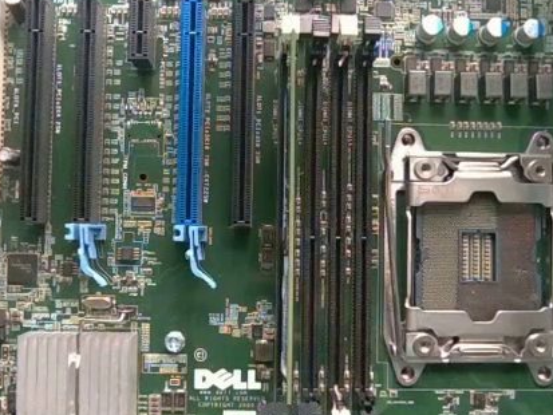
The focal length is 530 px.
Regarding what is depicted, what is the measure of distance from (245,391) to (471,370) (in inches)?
3.61

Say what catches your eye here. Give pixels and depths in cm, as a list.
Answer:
- ram (285,218): 20.0 cm

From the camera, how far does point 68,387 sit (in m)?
0.198

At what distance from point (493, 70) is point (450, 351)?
11.6cm

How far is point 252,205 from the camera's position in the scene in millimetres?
211

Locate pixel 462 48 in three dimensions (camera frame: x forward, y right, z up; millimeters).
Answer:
(221, 77, 66)

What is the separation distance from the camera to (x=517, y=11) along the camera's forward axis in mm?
223

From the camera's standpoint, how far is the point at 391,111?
0.715 feet

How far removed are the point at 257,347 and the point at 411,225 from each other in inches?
3.09

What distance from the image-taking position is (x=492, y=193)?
212mm

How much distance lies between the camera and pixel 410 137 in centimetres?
21.7

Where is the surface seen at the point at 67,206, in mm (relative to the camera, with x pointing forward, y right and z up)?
(210, -84, 0)

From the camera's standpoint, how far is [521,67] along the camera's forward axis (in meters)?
0.222

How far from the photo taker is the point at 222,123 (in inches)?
8.48

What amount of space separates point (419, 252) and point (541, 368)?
7.0 centimetres
